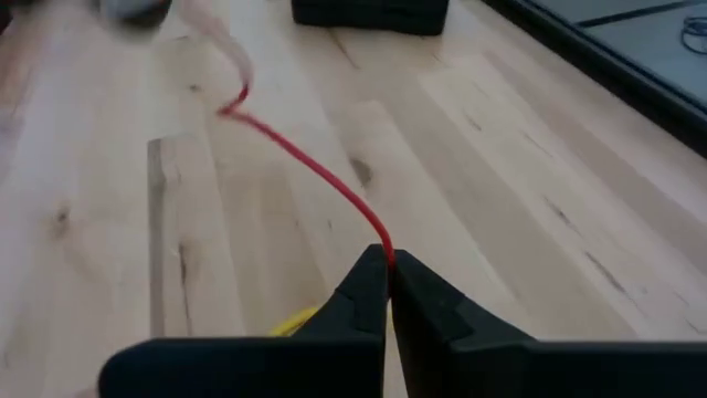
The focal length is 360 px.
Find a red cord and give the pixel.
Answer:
[322, 170]

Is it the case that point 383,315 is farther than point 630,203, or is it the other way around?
point 630,203

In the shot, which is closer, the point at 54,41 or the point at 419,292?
the point at 419,292

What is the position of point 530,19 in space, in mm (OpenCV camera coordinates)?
(173, -179, 349)

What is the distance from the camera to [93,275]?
0.634 feet

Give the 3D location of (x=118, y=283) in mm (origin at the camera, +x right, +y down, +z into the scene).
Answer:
(-127, 44, 190)

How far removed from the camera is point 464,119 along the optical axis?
10.68 inches

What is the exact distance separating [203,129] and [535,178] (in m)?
0.238

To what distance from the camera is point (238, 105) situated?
0.287 meters

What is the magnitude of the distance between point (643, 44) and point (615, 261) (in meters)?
2.247

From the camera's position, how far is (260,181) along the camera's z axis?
0.235 meters

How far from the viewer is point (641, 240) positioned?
20.2cm

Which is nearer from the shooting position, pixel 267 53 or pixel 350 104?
pixel 350 104

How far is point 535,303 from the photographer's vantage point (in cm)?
18.0

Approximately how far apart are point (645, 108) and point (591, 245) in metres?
0.148

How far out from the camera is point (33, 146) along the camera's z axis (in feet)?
0.854

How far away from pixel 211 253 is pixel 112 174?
0.345 feet

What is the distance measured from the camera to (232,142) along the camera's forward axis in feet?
0.852
